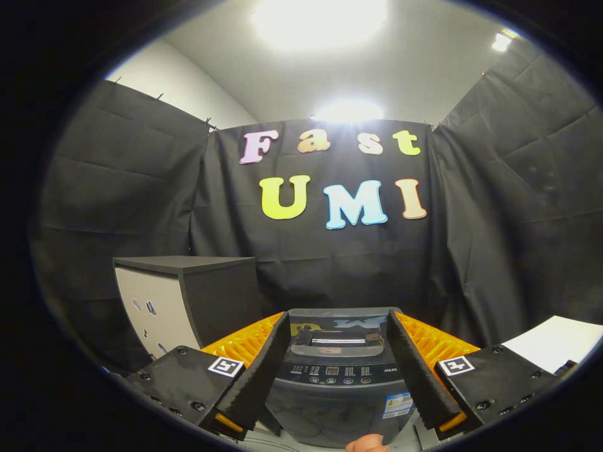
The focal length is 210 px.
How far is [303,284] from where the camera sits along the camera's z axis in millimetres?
1113

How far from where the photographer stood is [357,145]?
1.303 m

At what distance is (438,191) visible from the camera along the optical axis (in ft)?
3.633

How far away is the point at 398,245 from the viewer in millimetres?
1098

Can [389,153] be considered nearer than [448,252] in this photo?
No

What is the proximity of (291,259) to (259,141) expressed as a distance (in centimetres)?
101.2

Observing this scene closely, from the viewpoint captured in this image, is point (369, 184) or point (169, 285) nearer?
point (169, 285)

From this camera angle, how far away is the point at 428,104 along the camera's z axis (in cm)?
199.9

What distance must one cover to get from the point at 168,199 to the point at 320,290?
1083mm

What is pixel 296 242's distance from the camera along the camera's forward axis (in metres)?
1.200

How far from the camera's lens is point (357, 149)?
1292 mm

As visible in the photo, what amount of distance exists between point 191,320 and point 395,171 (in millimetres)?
1371

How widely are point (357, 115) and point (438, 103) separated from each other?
1.261 meters

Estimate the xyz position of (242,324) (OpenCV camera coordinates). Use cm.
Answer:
(-17.1, 29.2, 47.5)

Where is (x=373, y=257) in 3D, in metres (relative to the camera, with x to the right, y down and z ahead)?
(0.404, 0.207, 1.102)

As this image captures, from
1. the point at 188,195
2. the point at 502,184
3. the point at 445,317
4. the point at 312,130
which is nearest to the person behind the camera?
the point at 502,184

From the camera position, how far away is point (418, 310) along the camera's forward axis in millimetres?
992

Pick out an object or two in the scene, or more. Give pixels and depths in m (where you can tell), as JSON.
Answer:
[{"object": "handle", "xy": [337, 342]}, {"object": "dark grey top-loading washing machine", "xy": [337, 383]}, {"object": "cabinet", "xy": [186, 301], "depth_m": 0.300}]
